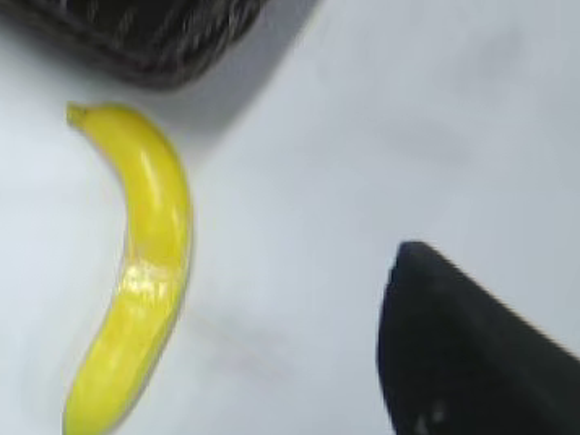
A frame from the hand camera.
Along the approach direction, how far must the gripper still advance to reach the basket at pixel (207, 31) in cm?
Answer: About 23.8 centimeters.
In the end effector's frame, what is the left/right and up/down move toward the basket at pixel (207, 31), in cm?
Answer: Right: 1.4 centimeters, then down: 2.4 centimeters.
